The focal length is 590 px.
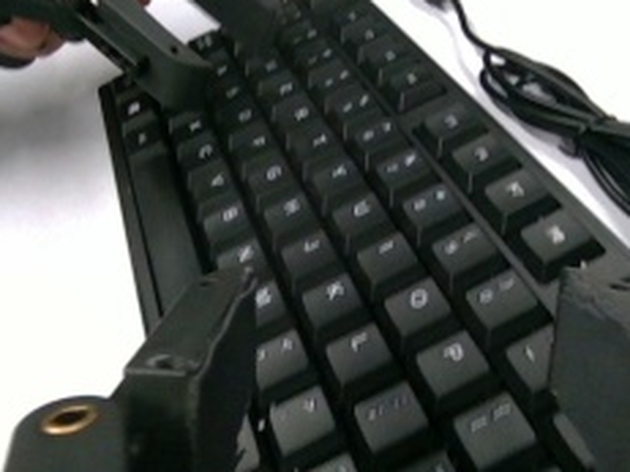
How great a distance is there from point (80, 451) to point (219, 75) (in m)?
0.215

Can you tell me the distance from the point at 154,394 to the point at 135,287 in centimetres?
13.2

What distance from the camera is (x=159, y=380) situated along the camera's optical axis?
68mm

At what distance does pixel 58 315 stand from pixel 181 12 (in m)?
0.200

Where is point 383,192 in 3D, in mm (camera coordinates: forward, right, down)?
(184, 21, -13)

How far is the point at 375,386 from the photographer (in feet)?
0.469

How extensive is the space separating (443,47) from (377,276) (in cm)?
13.9

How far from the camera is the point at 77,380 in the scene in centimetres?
19.2

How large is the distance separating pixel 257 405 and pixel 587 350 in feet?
0.297

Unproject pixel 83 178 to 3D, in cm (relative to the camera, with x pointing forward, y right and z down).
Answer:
(26.4, -10.0, -2.5)

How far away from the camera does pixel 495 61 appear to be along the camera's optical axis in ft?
0.780

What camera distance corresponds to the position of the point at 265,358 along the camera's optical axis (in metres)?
0.155

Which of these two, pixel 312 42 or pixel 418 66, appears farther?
pixel 312 42

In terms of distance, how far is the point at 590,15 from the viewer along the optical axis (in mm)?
243

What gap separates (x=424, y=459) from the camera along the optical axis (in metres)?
0.126

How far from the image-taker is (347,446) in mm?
136

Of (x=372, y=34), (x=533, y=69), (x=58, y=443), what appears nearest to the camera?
(x=58, y=443)

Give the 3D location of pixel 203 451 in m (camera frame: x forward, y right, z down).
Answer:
(0.071, -0.013, 0.026)

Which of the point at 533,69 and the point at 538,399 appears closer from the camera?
the point at 538,399

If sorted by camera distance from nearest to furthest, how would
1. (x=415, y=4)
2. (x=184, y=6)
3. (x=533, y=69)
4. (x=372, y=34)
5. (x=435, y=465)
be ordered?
(x=435, y=465)
(x=533, y=69)
(x=372, y=34)
(x=415, y=4)
(x=184, y=6)

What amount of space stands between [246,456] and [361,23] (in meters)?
0.179

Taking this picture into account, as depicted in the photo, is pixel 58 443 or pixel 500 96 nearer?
pixel 58 443

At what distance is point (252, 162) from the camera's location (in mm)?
210
